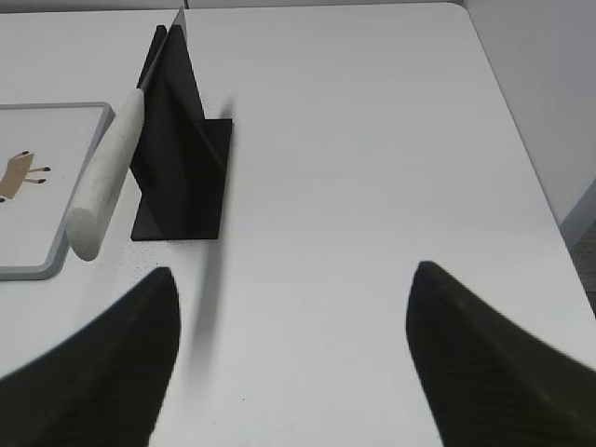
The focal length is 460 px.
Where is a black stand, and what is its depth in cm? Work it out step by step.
Location: (182, 157)
Opposite edges: (170, 240), (190, 63)
Apparent size = √((190 − 170)² + (240 − 63)²) = 178 px
True size ≈ 17.1 cm
Depth = focal length × true size ÷ apparent size = 460 × 17.1 ÷ 178 = 44.2 cm
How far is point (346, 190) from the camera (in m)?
0.44
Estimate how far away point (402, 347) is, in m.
0.35
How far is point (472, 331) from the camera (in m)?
0.09
